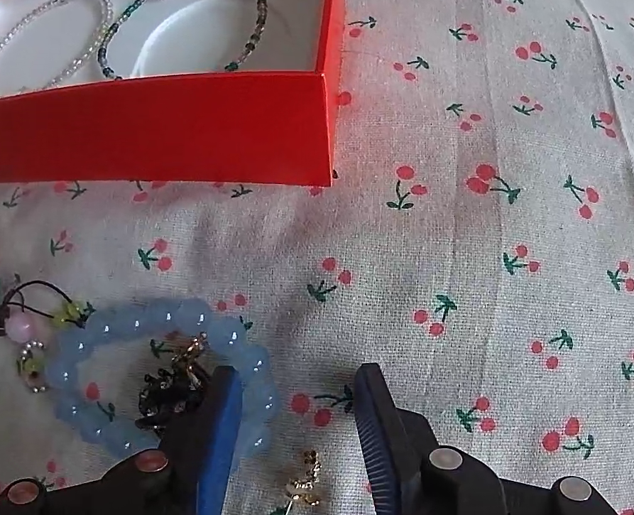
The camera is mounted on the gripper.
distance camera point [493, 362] approximately 11.8 cm
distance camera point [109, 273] approximately 13.6 cm
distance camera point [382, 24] approximately 16.5 cm
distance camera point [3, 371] approximately 12.7 cm
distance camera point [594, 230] approximately 12.9 cm
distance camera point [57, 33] approximately 13.6 cm
